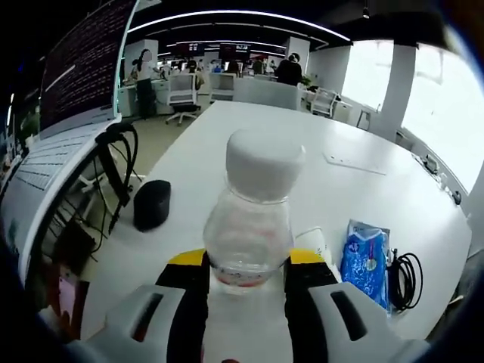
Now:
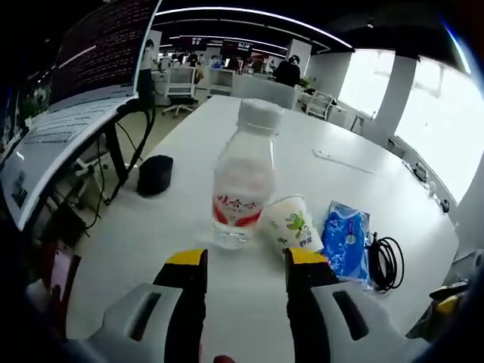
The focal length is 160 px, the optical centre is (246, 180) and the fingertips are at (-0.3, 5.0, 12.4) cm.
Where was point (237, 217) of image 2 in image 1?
[238, 282]
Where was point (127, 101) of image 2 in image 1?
[107, 127]
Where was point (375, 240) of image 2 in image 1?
[395, 258]
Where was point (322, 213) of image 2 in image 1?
[340, 234]
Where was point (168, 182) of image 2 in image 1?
[166, 212]
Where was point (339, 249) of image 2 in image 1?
[359, 277]
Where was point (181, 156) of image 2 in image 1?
[180, 178]
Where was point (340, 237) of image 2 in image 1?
[360, 263]
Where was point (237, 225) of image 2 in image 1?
[242, 286]
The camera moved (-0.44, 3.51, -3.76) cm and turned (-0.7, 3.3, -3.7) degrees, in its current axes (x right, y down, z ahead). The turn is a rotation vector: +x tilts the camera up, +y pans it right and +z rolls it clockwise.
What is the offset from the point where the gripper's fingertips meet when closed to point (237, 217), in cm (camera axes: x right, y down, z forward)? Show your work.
Match in image 1: (238, 282)
Lens distortion: too large to triangulate
Depth ≈ 14.1 cm
Right of the camera = (x - centre x) · depth / focal length = (237 - 246) · 14.1 / 160 = -0.8 cm
Down from the camera = (y - centre y) · depth / focal length = (217 - 180) · 14.1 / 160 = 3.3 cm
Offset = (right, down, depth) - fingertips = (-0.8, 3.3, 14.1) - (-0.3, 5.0, 12.4) = (-0.5, -1.7, 1.7) cm
Would the fingertips close on that exact spot? no
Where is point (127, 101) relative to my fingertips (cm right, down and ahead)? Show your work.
Match in image 1: (107, 127)
Lens distortion: too large to triangulate
Depth ≈ 15.7 cm
Right of the camera ≈ -16.8 cm
Down from the camera ≈ -11.0 cm
Offset = (right, down, depth) - fingertips = (-16.8, -11.0, 15.7) - (-0.3, 5.0, 12.4) = (-16.5, -16.0, 3.3) cm
Would the fingertips close on that exact spot? no
